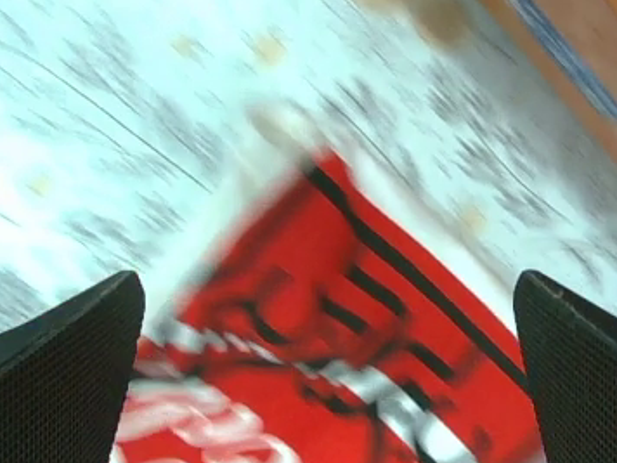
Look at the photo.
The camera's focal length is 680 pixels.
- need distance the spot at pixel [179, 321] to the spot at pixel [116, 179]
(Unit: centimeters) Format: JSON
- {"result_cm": 8.1}
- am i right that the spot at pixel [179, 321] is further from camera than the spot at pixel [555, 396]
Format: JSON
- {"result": true}
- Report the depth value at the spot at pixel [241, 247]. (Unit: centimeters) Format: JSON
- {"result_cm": 31.4}
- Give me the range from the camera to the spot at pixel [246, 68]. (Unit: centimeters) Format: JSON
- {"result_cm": 33.5}
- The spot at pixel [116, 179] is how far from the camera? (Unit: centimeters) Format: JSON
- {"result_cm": 34.1}
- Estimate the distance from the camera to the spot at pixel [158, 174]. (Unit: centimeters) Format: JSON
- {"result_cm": 34.2}
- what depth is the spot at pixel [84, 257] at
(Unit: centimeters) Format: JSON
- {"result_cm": 34.7}
